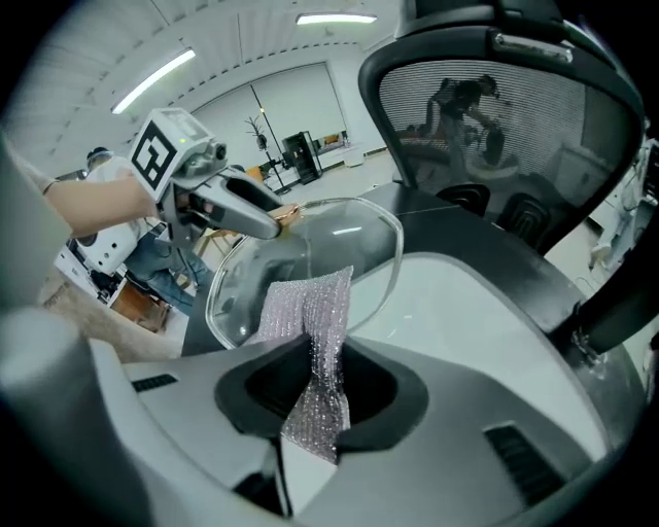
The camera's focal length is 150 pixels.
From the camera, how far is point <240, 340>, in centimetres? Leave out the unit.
15.6
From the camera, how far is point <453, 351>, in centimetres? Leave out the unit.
9.7
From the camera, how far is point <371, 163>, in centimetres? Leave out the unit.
296.4
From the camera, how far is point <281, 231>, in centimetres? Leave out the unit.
17.9
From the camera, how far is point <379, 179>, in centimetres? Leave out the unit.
224.1
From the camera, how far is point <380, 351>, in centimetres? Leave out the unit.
7.6
